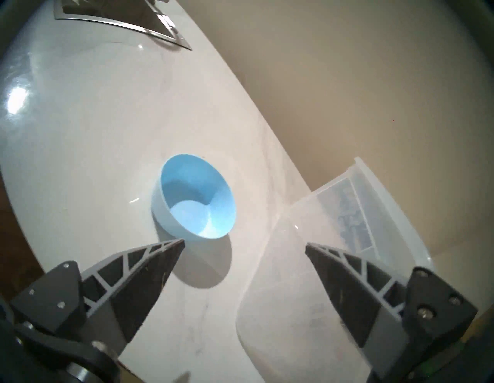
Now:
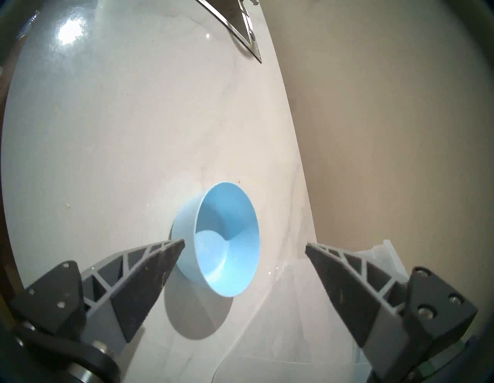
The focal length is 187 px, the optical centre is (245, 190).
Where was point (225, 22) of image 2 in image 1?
[144, 30]
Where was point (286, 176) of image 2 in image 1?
[254, 141]
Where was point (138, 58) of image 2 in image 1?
[78, 91]
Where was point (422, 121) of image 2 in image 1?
[366, 43]
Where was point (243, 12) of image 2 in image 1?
[158, 13]
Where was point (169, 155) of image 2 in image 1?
[128, 152]
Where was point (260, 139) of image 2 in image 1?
[213, 115]
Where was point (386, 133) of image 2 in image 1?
[336, 67]
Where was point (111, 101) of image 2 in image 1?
[70, 129]
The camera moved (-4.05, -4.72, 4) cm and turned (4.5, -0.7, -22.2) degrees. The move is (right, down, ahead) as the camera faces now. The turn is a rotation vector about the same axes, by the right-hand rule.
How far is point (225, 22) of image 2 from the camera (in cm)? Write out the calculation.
Same point in image 1: (144, 30)
Lens distortion: too large to triangulate
Depth by eye ≈ 37.9 cm
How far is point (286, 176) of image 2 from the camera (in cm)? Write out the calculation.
Same point in image 1: (254, 141)
Lens distortion: small
Corrected for the turn = (254, 141) rotated by (-4.5, 0.7, 22.2) degrees = (271, 163)
Disparity in x = 271 - 286 = -15 px
Pixels from centre = 271 - 245 = 26 px
Depth = (focal length × move right - pixels from centre × move ahead) / disparity = (187 × (-4.05) - 26 × 4) / (-15) = (-757.35 - 104) / (-15) = -861.35 / (-15) = 57.4 cm
